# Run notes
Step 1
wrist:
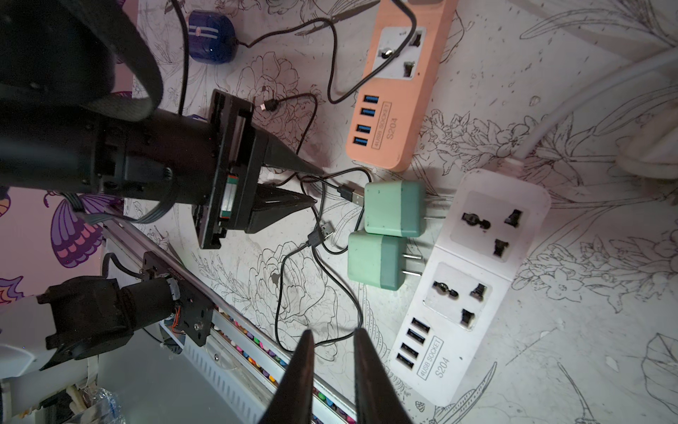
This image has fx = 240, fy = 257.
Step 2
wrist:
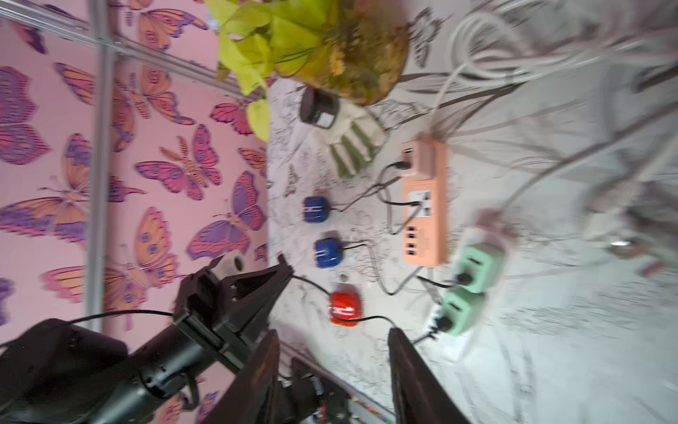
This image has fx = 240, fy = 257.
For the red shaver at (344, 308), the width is 5.8 cm.
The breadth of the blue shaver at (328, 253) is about 6.1 cm.
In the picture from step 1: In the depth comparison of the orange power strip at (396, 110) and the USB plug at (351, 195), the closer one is the orange power strip.
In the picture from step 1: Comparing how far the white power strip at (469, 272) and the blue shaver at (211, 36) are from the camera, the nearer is the white power strip.
